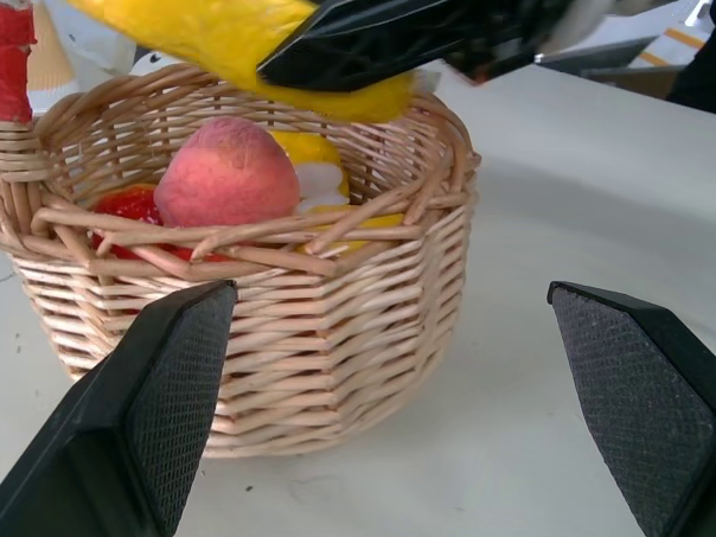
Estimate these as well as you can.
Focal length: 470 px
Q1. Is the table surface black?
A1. No, it's whitish.

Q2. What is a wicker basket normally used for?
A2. It is used for holding or carrying things.

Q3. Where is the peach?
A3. In the wicker basket.

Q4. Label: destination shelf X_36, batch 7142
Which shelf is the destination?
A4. X_36

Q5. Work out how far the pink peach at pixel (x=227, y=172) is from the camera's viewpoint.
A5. 19.9 cm

